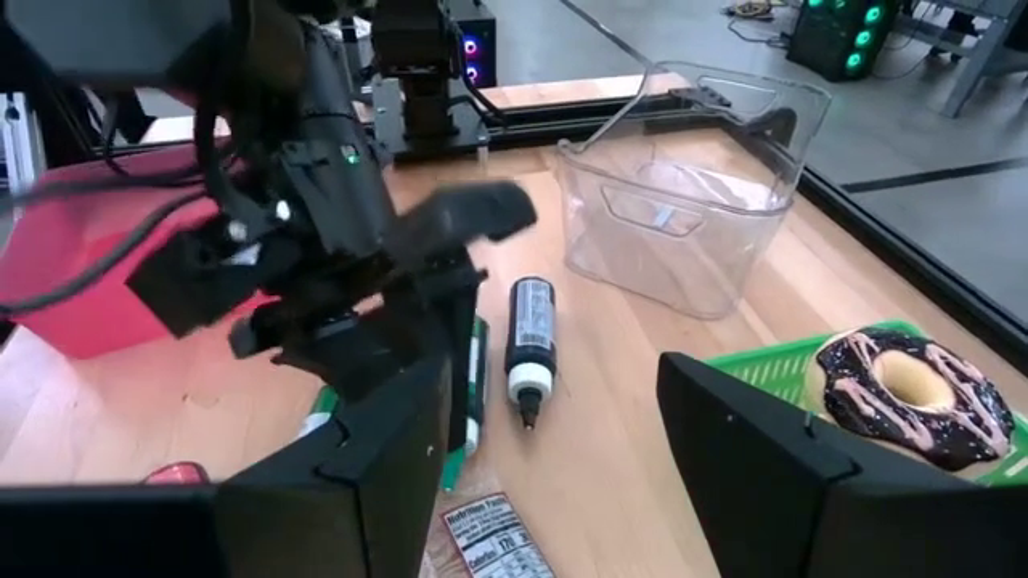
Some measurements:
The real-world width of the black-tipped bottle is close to 3.2 centimeters.
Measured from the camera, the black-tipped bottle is 33.1 centimeters away.
